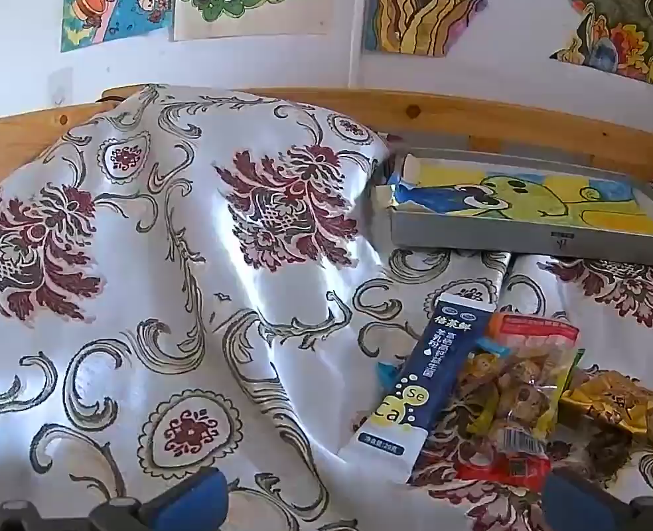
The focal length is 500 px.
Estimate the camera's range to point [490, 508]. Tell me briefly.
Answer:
Around 20.5 centimetres.
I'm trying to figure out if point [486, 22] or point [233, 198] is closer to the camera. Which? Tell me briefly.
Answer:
Point [233, 198] is closer.
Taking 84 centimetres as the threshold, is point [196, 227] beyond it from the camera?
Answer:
No.
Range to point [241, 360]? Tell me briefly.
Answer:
The camera is 30.1 centimetres from point [241, 360].
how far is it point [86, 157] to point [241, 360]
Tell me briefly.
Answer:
approx 30.2 centimetres
